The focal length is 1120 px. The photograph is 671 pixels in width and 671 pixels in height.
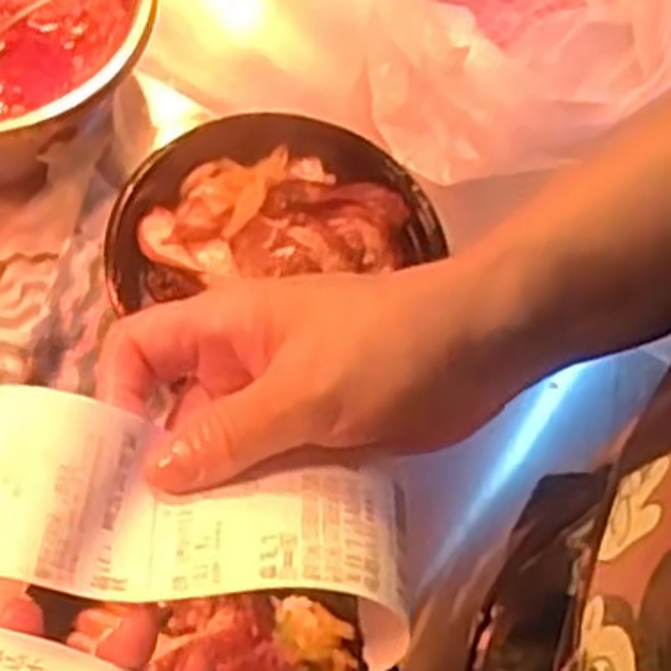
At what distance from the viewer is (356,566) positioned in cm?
30.6

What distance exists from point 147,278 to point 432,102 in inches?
8.09

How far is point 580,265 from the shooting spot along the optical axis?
33.1cm

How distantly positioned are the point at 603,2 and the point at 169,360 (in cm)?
54.5

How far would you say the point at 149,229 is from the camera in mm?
581

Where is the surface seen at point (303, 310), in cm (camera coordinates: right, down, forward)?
(-0.9, -0.7, 31.8)

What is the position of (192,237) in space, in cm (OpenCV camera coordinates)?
(-7.4, -5.0, 57.8)

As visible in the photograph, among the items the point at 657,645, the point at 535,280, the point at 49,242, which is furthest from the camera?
the point at 49,242

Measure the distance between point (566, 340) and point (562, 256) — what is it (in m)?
0.03

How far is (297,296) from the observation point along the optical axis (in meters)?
0.32

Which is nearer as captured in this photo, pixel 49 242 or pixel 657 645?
pixel 657 645

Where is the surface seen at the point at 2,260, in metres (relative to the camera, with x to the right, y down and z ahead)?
(-0.186, -0.042, 0.618)

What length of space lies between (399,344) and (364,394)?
0.02 m

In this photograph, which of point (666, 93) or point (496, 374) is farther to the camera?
point (666, 93)

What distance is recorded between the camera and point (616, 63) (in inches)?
30.30

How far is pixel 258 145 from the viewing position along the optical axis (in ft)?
2.03

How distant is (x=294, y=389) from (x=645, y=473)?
0.11 meters

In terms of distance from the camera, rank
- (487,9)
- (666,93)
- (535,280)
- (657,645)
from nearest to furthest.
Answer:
(657,645)
(535,280)
(666,93)
(487,9)

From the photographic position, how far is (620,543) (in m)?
0.34

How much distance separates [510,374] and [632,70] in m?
0.49

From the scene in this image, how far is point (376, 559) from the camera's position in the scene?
0.31m

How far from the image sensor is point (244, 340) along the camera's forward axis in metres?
0.32
